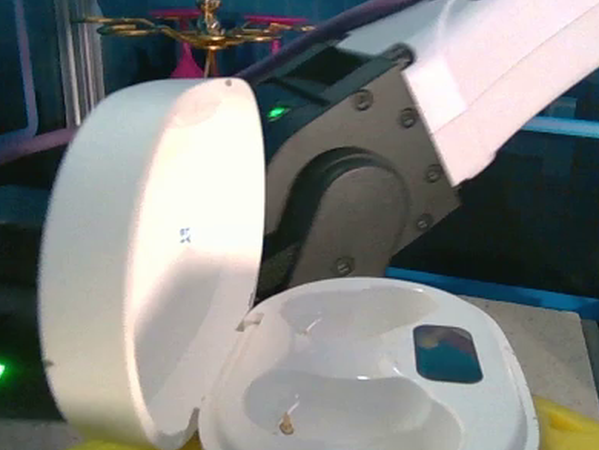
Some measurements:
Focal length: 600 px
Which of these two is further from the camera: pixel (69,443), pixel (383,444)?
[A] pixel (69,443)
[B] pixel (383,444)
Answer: [A]
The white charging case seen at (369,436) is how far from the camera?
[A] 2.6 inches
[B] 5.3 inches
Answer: [A]
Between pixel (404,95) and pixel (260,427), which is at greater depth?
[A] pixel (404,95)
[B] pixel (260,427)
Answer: [A]
